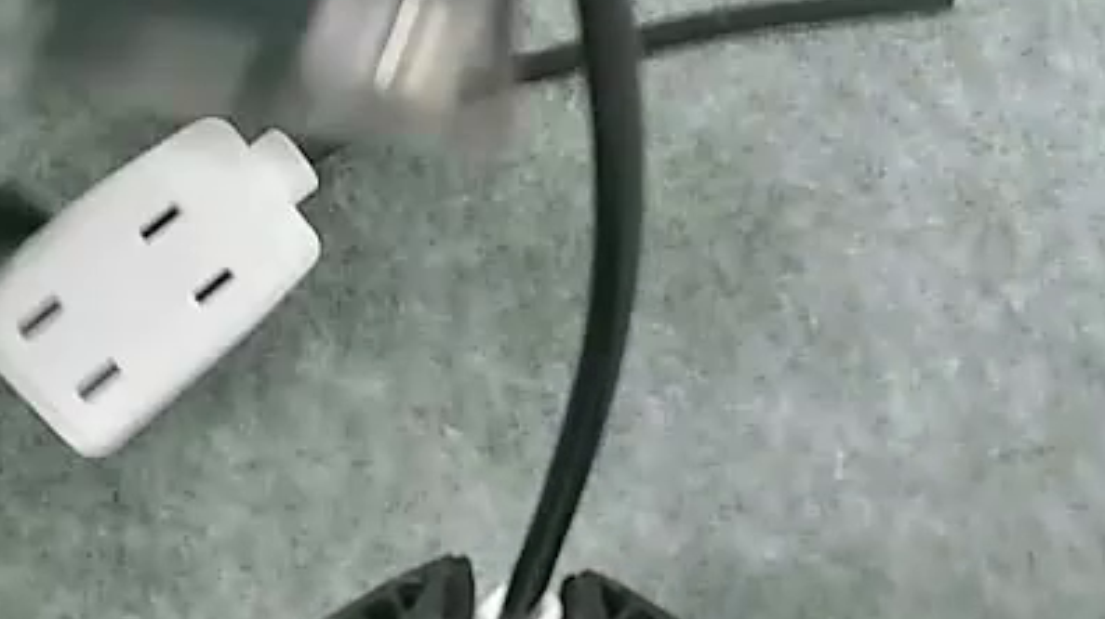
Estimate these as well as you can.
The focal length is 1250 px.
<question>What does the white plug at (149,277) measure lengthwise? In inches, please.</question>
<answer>That's around 2.1 inches.</answer>
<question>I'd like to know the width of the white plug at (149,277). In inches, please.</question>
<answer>Somewhere near 1.2 inches.</answer>
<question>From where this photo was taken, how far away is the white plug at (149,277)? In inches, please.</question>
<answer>About 7.4 inches from the camera.</answer>
